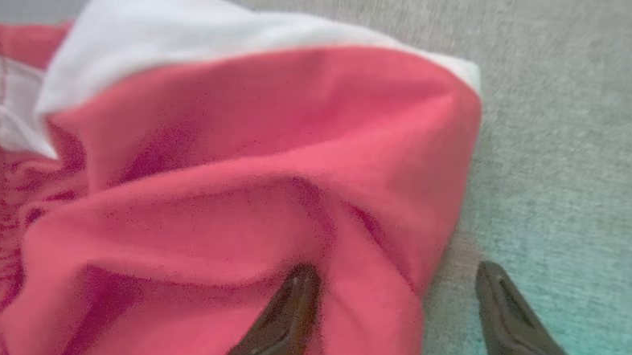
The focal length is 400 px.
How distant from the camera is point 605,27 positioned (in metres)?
0.125

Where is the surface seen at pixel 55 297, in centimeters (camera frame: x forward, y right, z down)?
(9.8, -5.9, 2.8)

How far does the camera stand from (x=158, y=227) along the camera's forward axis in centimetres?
10.1

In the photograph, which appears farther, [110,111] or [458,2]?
[458,2]

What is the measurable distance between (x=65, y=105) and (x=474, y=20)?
123 millimetres

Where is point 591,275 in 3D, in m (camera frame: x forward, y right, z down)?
(0.091, 0.072, 0.025)

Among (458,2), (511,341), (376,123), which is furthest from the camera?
(458,2)

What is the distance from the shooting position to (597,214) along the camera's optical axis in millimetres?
98

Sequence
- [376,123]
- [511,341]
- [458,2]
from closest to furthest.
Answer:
1. [511,341]
2. [376,123]
3. [458,2]

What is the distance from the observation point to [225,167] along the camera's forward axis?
93 millimetres

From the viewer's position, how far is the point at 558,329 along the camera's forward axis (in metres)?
0.088

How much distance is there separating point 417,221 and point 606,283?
5.7 centimetres

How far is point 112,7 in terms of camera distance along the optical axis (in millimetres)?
99

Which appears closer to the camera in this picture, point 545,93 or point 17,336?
point 17,336

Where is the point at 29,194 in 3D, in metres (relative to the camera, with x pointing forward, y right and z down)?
(0.114, -0.072, 0.005)

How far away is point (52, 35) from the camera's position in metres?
0.119

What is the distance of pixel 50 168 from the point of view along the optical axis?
0.113 metres

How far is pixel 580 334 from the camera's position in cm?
8.6

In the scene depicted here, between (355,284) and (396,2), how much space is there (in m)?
0.111

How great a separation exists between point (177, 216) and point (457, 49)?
0.102 m

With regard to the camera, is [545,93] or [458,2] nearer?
[545,93]

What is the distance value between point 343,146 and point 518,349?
5.5 centimetres
